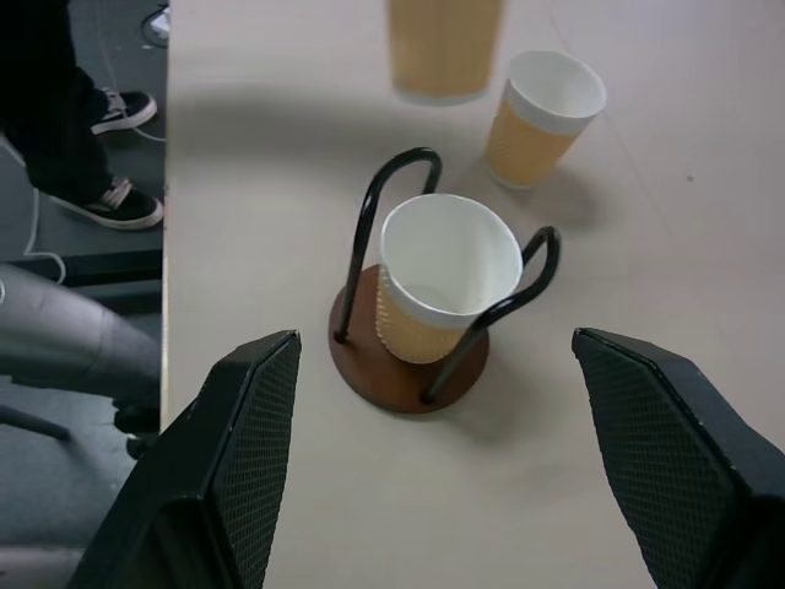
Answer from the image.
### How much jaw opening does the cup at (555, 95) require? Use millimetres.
59 mm

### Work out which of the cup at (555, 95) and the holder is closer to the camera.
the holder

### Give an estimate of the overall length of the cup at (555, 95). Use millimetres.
98 mm

